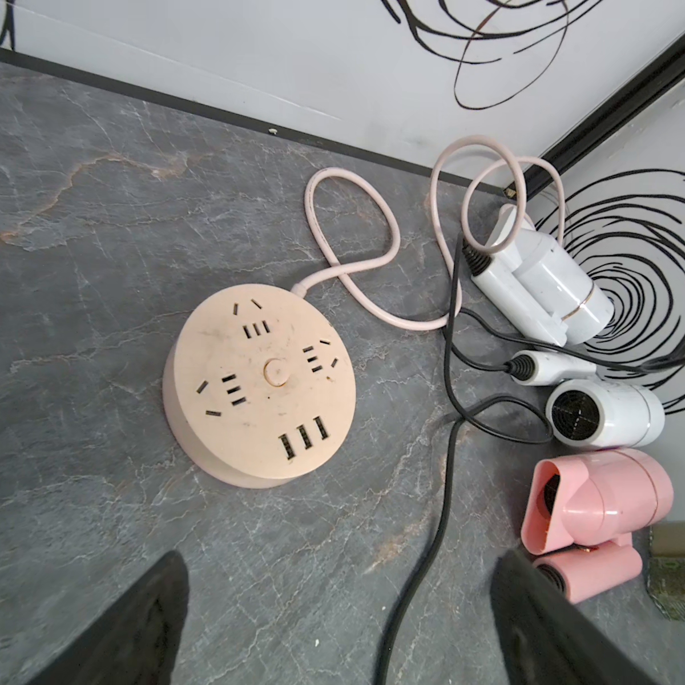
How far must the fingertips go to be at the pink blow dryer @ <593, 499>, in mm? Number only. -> 283
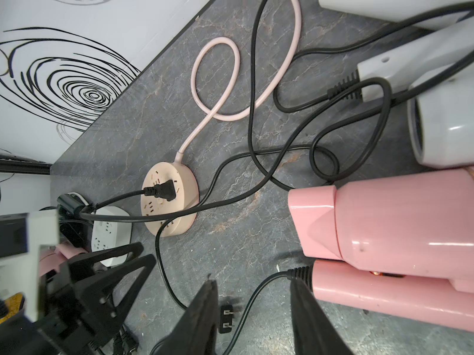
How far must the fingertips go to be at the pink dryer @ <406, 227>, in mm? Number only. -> 101
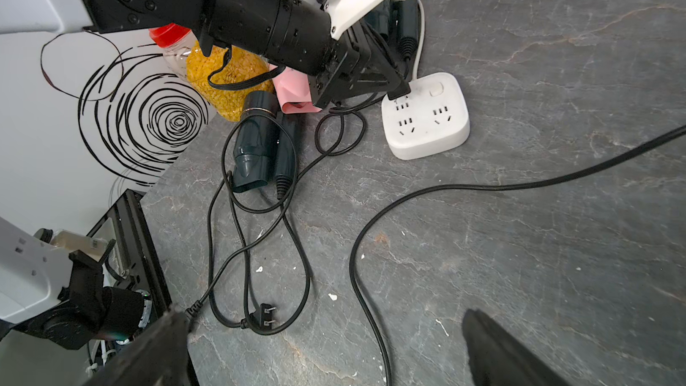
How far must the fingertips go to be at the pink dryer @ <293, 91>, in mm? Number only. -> 399
